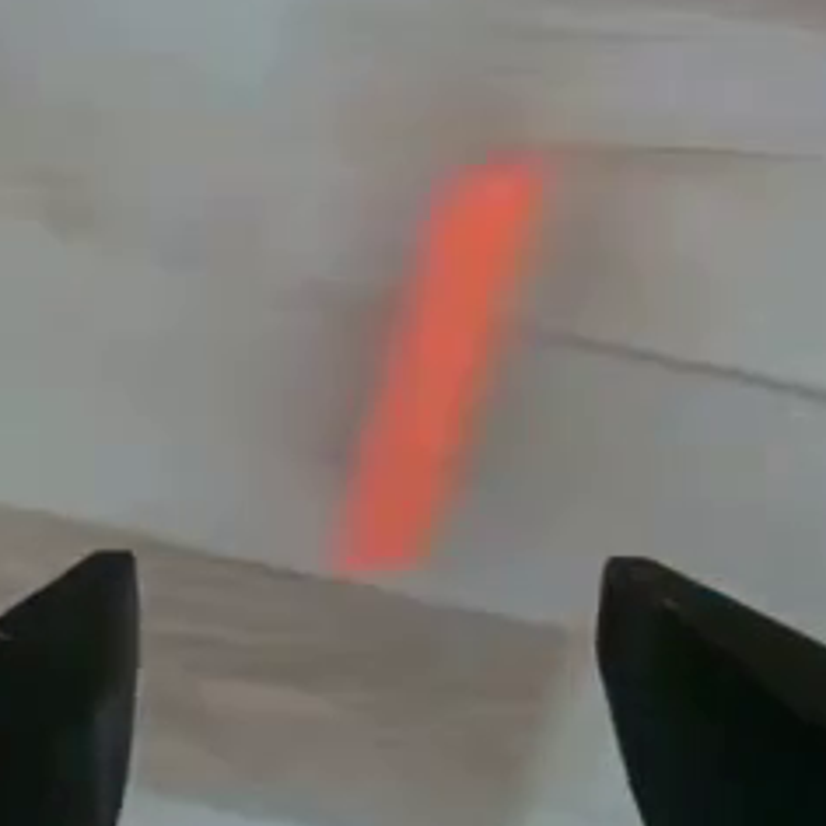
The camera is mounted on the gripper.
The physical length of the lone orange stick comes to roughly 6 centimetres.
